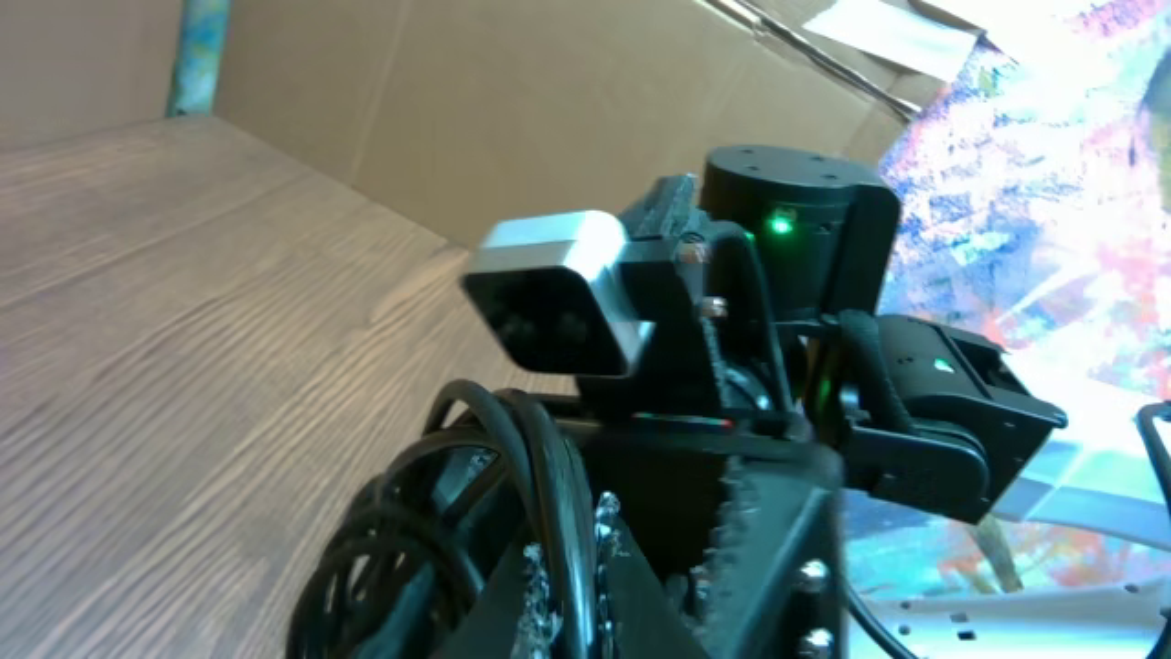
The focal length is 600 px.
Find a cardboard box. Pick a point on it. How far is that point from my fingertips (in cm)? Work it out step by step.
Where the fingertips would meet: pixel (581, 540), depth ~ 9.5 cm
Cardboard box: pixel (489, 110), depth ~ 76.4 cm
Ahead = object depth - fingertip depth = 76.4 - 9.5 = 66.9 cm
Right of the fingertips ~ -12.5 cm
Down from the fingertips ~ -31.6 cm
Total distance = sqrt(ahead**2 + right**2 + down**2) = sqrt(66.9**2 + (-12.5)**2 + (-31.6)**2) = 75.0 cm
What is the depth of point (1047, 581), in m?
0.954
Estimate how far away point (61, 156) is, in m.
0.607
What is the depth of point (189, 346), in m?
0.500
